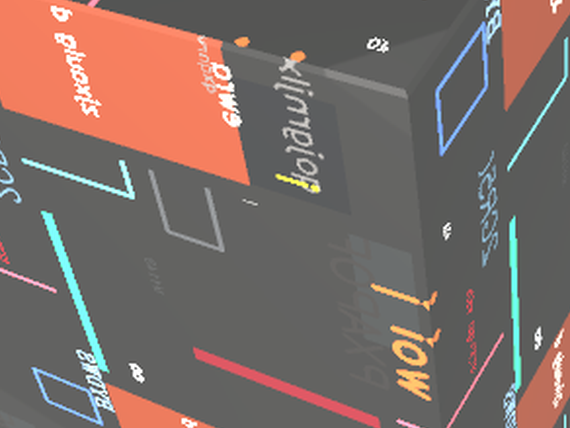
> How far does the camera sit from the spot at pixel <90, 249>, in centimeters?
about 29 cm
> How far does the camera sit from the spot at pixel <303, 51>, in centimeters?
about 22 cm
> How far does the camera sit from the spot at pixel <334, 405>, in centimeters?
about 29 cm
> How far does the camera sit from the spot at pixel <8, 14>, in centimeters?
about 25 cm
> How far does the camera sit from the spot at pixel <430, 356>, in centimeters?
about 26 cm
